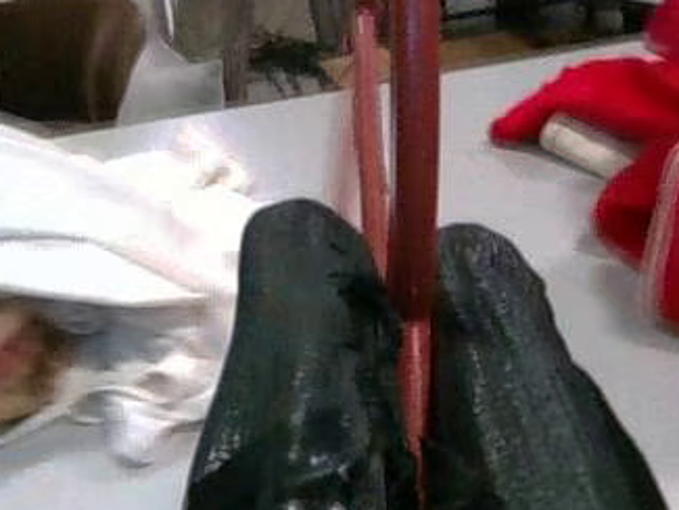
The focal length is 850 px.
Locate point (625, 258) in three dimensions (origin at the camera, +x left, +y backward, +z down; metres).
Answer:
(-0.153, -0.460, 0.001)

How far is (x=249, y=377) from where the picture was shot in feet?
0.221

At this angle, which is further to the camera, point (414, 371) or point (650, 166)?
point (650, 166)

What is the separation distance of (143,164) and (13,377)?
0.323 m

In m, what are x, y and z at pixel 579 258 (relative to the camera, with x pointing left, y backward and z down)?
(-0.132, -0.471, 0.001)

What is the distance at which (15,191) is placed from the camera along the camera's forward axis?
1.301ft

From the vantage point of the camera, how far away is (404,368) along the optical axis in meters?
0.076

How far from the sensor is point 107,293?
1.218 feet

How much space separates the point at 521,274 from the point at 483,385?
0.053ft

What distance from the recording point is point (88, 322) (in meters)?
0.407

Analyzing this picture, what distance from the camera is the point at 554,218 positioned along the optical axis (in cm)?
52.5

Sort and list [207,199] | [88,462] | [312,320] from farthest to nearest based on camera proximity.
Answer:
[207,199] > [88,462] > [312,320]

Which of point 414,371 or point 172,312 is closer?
point 414,371

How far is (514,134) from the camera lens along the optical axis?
2.120 feet

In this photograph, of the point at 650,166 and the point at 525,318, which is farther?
the point at 650,166

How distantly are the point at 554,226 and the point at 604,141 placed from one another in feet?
0.347

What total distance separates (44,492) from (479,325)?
1.007 feet

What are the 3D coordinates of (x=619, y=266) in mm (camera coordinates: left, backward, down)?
(-149, -457, 6)

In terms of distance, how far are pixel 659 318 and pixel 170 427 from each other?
22.7cm

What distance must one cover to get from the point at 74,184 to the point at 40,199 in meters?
0.024

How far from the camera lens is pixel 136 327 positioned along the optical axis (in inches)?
15.18

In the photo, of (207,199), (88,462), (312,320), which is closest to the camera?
(312,320)

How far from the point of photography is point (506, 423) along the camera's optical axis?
66mm
